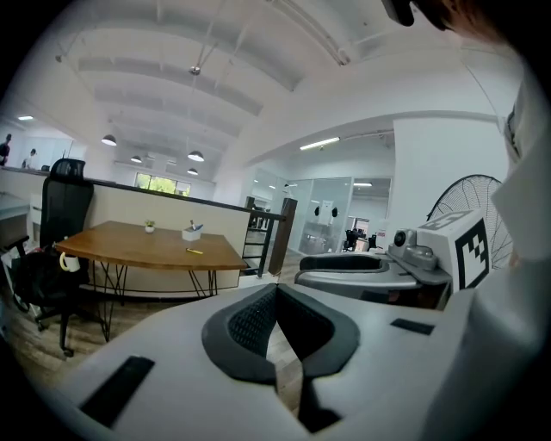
the white holder camera distance: 0.79 m.
the point at [318, 125] depth estimate: 1.48 m.
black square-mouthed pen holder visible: False.
